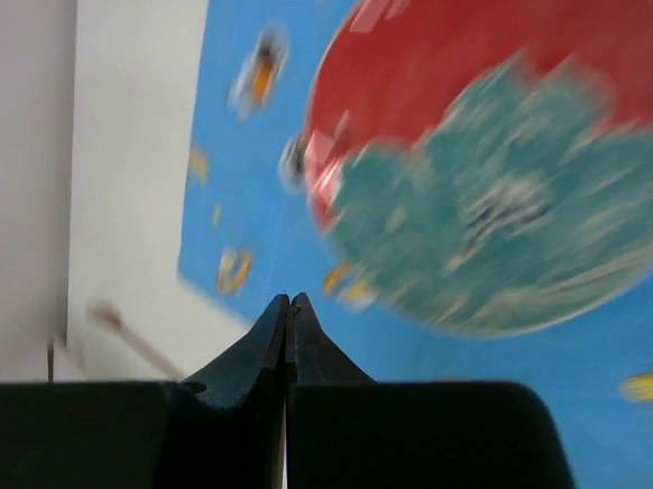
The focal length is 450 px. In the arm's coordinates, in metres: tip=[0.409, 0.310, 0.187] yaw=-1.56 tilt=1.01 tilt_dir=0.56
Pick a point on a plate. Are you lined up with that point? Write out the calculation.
Plate: at (496, 164)
Spot straight below the gripper: (458, 264)
Offset right in the picture: about 0.021 m
Offset up in the picture: about 0.057 m
Picture right, in the arm's axes = (cos(yaw), sin(yaw)) = (cos(-1.56), sin(-1.56)) = (0.011, -1.000)
Picture up, in the arm's axes = (-sin(yaw), cos(yaw)) = (1.000, 0.011)
Move = offset right * picture right + offset up * picture up = 0.021 * (0.011, -1.000) + 0.057 * (1.000, 0.011) = (0.057, -0.020) m
Target = tip + move = (0.409, 0.310) + (0.057, -0.020) = (0.466, 0.290) m
Distance to move = sqrt(0.057^2 + (-0.020)^2) = 0.060 m
Lined up (within 0.02 m)? 0.060 >= 0.02, so no
